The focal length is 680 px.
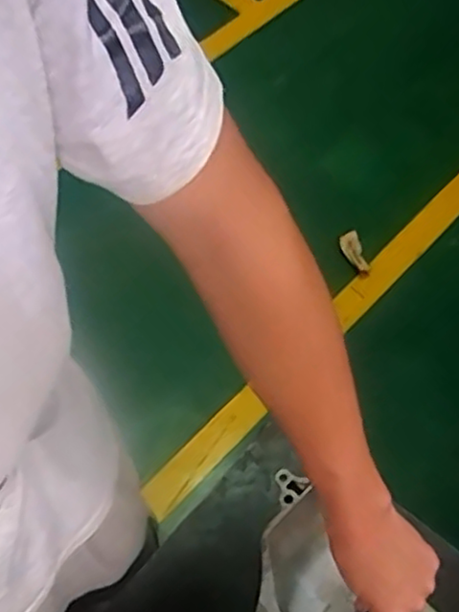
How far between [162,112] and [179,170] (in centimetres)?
3.2

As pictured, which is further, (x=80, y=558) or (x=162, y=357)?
(x=162, y=357)

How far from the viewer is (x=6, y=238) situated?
0.354 metres

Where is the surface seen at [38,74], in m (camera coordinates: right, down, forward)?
(-0.085, -0.102, 0.320)

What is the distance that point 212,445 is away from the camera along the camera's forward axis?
1487 mm

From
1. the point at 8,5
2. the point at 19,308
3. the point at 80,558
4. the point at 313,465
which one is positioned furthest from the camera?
the point at 80,558

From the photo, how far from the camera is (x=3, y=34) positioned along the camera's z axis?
29.9 cm

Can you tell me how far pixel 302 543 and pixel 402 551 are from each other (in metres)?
0.171

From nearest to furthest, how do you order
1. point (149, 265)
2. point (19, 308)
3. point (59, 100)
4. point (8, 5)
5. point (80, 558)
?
1. point (8, 5)
2. point (59, 100)
3. point (19, 308)
4. point (80, 558)
5. point (149, 265)

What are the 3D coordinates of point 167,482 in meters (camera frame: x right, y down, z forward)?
(-0.143, 0.407, 1.525)

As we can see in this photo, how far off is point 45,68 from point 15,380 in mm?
167

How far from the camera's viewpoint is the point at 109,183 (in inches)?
14.81

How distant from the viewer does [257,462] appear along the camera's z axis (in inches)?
31.36

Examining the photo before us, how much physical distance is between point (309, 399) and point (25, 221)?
23.0cm

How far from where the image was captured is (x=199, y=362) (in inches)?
61.95

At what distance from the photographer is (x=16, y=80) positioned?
31.7 centimetres

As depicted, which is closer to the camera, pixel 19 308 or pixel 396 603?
pixel 19 308

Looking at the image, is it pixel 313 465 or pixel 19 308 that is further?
pixel 313 465

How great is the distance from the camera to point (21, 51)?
0.308 metres

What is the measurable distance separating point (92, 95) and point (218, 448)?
1.221m

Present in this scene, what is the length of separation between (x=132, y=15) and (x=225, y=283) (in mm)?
172

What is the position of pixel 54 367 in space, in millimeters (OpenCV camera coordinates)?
(-109, 40, 425)

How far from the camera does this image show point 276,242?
0.426 meters
